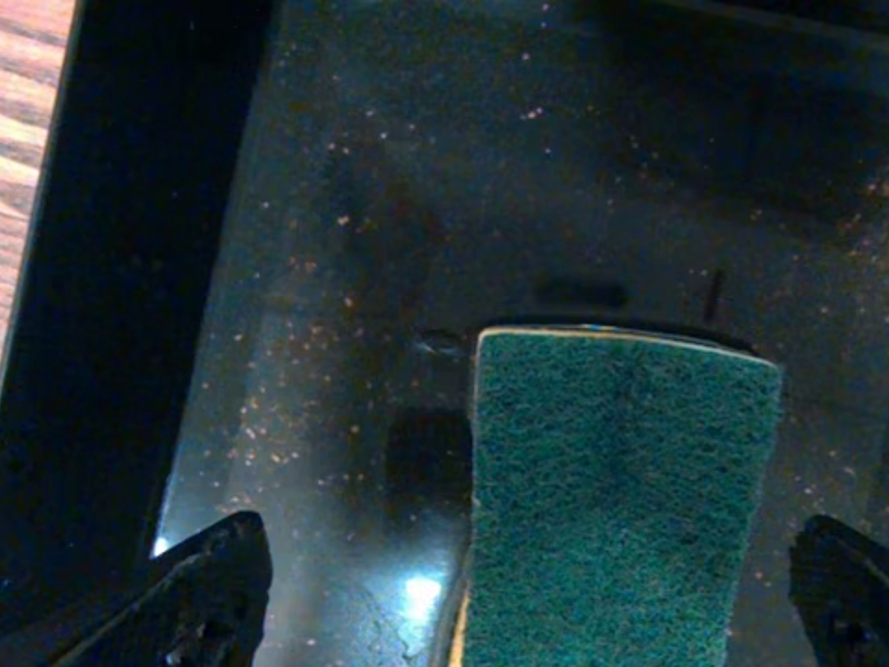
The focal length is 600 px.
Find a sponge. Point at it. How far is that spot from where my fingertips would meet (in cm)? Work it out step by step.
Where the fingertips would meet: pixel (524, 547), depth ≈ 9.5 cm
Sponge: pixel (626, 415), depth ≈ 10.5 cm
Forward = object depth - fingertip depth = 10.5 - 9.5 = 1.0 cm
Right of the fingertips ≈ 1.8 cm
Down from the fingertips ≈ -2.0 cm
Straight-line distance = sqrt(forward^2 + right^2 + down^2) = sqrt(1.0^2 + 1.8^2 + (-2.0)^2) = 2.9 cm
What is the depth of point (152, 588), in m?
0.067
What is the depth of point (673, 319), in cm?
13.5
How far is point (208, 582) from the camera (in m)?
0.078
